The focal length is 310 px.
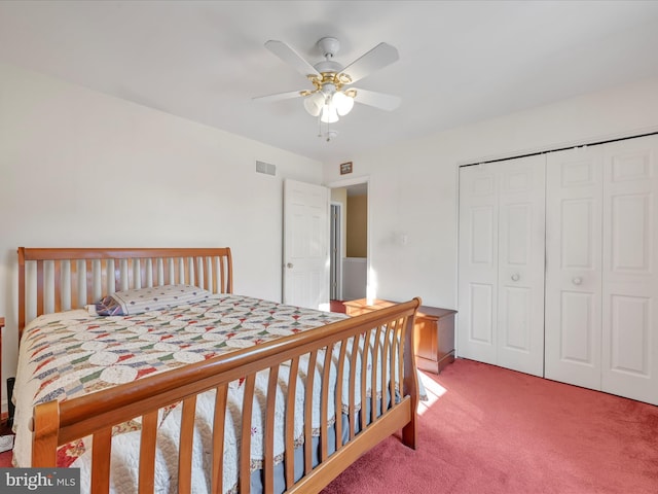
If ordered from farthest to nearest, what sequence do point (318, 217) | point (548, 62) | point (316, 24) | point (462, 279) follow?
point (318, 217) > point (462, 279) > point (548, 62) > point (316, 24)

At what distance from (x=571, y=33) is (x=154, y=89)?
2.93 m

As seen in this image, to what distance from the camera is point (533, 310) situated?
2896 millimetres

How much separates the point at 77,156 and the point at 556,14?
11.1ft

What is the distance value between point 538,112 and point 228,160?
3129 mm

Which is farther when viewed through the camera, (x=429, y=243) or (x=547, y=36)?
(x=429, y=243)

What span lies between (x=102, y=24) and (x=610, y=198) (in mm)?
3760

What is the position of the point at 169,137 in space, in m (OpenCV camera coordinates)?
(-1.56, -1.07, 3.02)

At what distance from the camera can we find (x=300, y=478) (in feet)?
3.97

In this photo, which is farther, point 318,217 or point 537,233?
point 318,217

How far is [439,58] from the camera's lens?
2076 mm

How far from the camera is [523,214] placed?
294cm

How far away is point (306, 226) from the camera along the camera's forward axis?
4.24 metres

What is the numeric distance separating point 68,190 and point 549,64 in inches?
145

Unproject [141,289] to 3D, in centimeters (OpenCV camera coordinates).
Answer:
(-151, 34, 249)

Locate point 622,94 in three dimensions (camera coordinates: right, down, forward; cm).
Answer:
(233, -121, 246)

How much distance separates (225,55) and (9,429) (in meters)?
2.82

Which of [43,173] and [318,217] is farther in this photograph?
[318,217]

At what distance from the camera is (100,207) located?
260 centimetres

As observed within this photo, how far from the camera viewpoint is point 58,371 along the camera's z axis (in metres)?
1.19

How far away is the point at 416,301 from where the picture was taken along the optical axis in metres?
1.83

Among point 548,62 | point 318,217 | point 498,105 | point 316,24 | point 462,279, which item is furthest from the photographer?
point 318,217

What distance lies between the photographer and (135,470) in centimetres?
80
